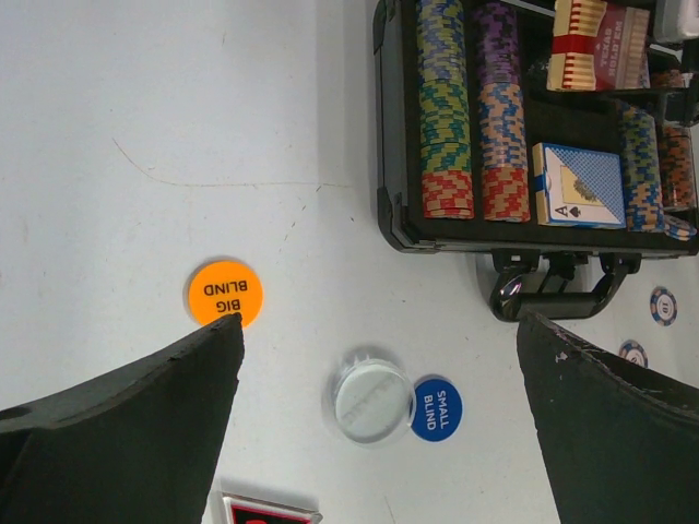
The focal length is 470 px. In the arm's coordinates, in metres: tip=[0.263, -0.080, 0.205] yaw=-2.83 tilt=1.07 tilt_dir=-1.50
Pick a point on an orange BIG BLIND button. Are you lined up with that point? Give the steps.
Orange BIG BLIND button: pixel (224, 289)
Spot straight below the gripper: (267, 328)
Offset right in the image ≈ -0.030 m
Offset up in the image ≈ 0.027 m
Image right, in the arm's axes = (cos(yaw), sin(yaw)) = (cos(-2.83), sin(-2.83)) = (-0.952, -0.307)
Image up, in the arm's axes = (-sin(yaw), cos(yaw)) = (0.307, -0.952)
Move = offset right · image right + offset up · image up = -0.030 · (-0.952, -0.307) + 0.027 · (0.307, -0.952) = (0.037, -0.016) m
Target = tip + move = (0.263, -0.080) + (0.037, -0.016) = (0.300, -0.096) m
Distance to move = √(0.037² + (-0.016)²) = 0.040 m
Lined up (within 0.02 m)? 0.040 ≥ 0.02, so no
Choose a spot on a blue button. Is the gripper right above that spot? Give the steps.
Blue button: pixel (439, 406)
Spot straight below the gripper: (267, 328)
Offset right in the image ≈ 0.139 m
Offset up in the image ≈ -0.062 m
Image right, in the arm's axes = (cos(yaw), sin(yaw)) = (cos(-2.83), sin(-2.83)) = (-0.952, -0.307)
Image up, in the arm's axes = (-sin(yaw), cos(yaw)) = (0.307, -0.952)
Move = offset right · image right + offset up · image up = 0.139 · (-0.952, -0.307) + (-0.062) · (0.307, -0.952) = (-0.151, 0.016) m
Target = tip + move = (0.263, -0.080) + (-0.151, 0.016) = (0.112, -0.064) m
Distance to move = √((-0.151)² + 0.016²) = 0.152 m
Lined up (within 0.02 m)? 0.152 ≥ 0.02, so no
